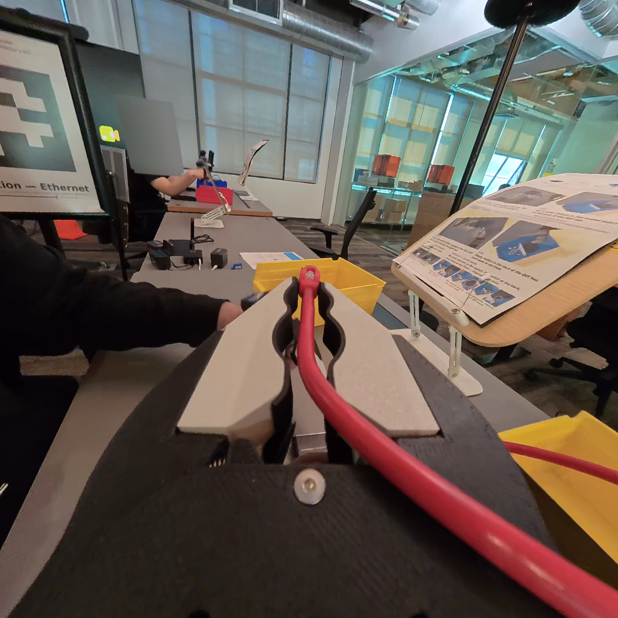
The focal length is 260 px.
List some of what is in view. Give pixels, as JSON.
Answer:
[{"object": "red ethernet cord", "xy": [309, 321]}]

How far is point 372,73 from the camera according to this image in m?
4.100

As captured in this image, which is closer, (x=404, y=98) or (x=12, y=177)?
(x=12, y=177)

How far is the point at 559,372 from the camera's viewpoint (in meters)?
1.630

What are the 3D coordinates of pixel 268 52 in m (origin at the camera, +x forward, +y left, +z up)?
(4.201, 0.654, 4.154)

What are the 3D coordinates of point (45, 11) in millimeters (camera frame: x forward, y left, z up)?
(3120, 3167, 3581)

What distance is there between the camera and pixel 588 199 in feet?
1.392

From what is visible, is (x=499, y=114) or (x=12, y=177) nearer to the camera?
(x=12, y=177)

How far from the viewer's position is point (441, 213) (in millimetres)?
3226

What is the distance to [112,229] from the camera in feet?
6.561

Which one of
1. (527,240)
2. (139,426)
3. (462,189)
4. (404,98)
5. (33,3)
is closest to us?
(139,426)

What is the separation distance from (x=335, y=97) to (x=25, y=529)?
6.173m

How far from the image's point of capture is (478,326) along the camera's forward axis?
1.249ft

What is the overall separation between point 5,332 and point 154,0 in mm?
5550

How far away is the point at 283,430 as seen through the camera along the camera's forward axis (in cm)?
35.6

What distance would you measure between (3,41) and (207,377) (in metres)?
0.725

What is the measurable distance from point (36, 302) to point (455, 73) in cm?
609.1

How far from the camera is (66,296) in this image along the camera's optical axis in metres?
0.351
